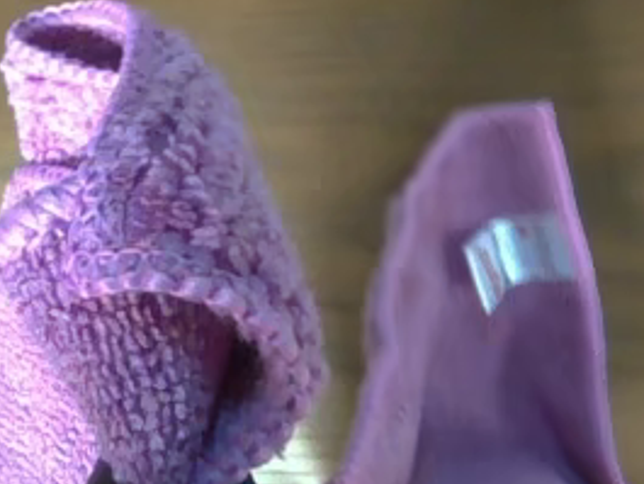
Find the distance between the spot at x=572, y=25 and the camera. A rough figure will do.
Around 33 centimetres
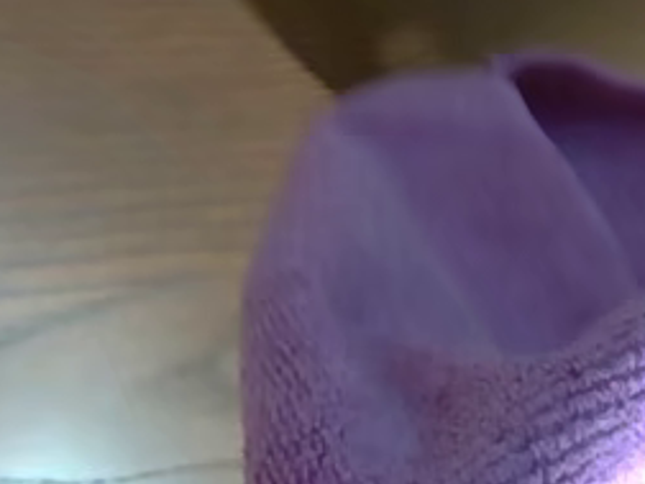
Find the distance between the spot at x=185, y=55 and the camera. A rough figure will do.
Around 30 centimetres
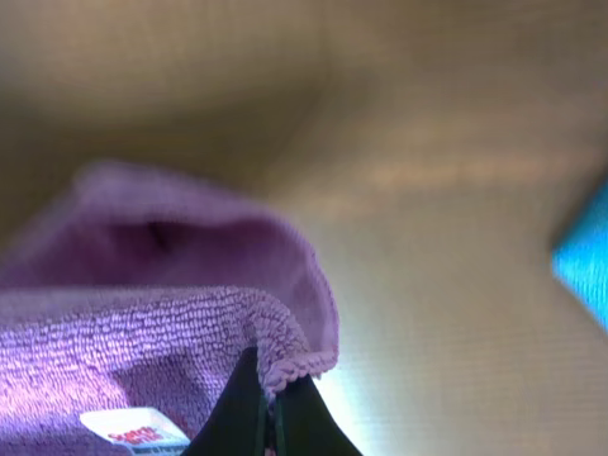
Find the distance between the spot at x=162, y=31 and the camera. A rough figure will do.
Around 23 centimetres
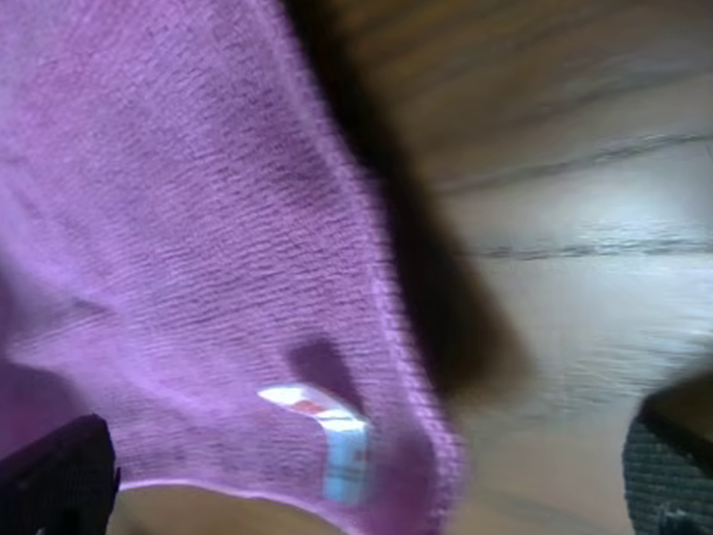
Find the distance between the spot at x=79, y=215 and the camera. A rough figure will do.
Around 17 centimetres
